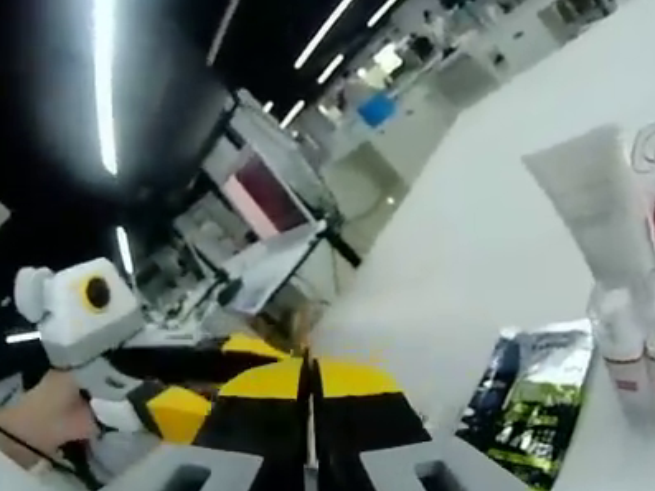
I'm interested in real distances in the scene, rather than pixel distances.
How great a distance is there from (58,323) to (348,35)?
551.3 cm

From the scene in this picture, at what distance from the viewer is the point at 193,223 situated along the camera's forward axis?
562.5cm

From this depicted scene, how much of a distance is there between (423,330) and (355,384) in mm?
380

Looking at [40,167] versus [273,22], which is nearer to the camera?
[40,167]

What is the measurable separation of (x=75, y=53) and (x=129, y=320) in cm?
274.7

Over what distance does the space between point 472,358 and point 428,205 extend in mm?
494

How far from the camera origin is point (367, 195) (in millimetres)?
3873

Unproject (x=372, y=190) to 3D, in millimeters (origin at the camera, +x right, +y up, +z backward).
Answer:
(497, 610, -3832)

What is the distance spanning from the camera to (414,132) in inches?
106.21

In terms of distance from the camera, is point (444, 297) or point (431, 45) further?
point (431, 45)

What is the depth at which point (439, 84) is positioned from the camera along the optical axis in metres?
1.98

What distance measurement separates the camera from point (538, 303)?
1.033ft

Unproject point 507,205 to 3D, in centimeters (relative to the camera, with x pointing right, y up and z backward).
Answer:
(28.7, 5.8, -50.3)

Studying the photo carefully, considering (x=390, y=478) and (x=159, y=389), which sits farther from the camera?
(x=159, y=389)

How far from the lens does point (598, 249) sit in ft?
0.50

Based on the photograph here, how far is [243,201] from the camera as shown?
0.97 m

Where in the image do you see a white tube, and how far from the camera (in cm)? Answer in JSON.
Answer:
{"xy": [593, 213], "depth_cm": 14.3}

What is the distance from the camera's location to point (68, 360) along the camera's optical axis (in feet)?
0.57
